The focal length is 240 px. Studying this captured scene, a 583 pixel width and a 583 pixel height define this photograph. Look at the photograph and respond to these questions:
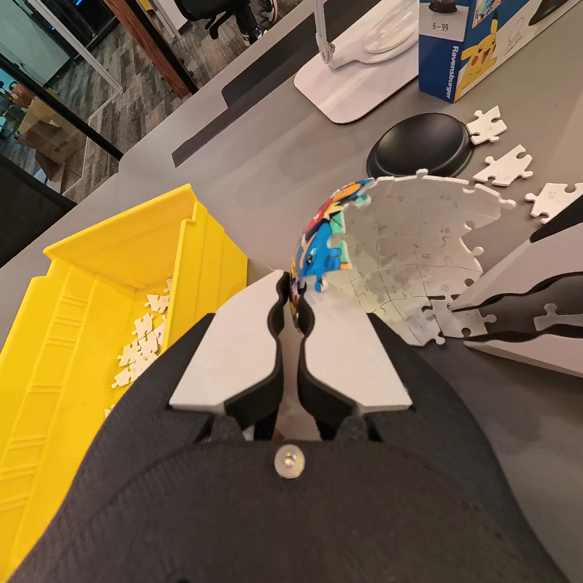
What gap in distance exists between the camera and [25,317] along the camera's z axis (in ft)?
0.791

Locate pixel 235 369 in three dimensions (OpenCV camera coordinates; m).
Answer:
(-0.017, 0.023, 0.072)

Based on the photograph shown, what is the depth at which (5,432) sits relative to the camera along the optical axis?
0.706 feet

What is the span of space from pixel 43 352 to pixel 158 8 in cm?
394.6

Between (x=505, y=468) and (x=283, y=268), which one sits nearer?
(x=505, y=468)

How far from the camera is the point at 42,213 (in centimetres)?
76.7

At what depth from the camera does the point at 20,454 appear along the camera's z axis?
0.221m

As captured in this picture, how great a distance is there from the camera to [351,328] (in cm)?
8.7

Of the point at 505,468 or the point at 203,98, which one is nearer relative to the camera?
the point at 505,468

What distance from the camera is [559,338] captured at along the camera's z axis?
11.5 centimetres

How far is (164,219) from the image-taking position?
0.221 m

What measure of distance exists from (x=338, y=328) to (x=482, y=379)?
0.135 meters

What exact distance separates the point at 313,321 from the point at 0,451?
1.027 ft

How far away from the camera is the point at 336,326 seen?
0.088m

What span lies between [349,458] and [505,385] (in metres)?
0.161

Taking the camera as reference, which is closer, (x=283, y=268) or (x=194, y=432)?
(x=194, y=432)

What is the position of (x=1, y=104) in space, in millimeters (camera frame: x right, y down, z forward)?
(-4426, -2853, 3728)

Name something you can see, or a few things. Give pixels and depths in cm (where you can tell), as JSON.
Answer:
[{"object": "patterned grey carpet", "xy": [126, 72], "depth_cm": 317.7}, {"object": "office chair", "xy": [205, 15], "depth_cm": 120.8}, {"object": "puzzle ball", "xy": [407, 252], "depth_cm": 18.0}, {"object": "wood panel", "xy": [151, 41]}]
